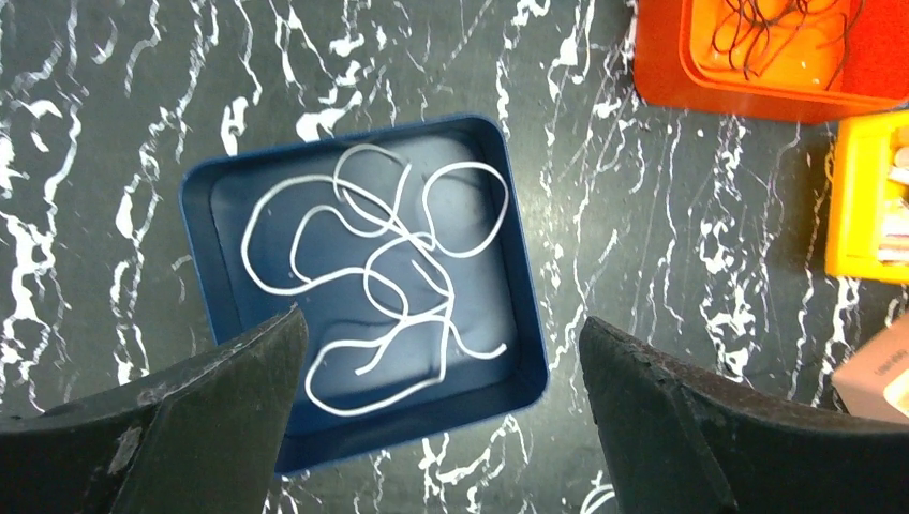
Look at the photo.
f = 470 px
[request] How far is the dark blue tray at (487, 388) from where the fingertips are?
[reply] approx 0.201 m
[request] Check whether the yellow tray at (866, 141) lies right of the TCP. True or false?
[reply] true
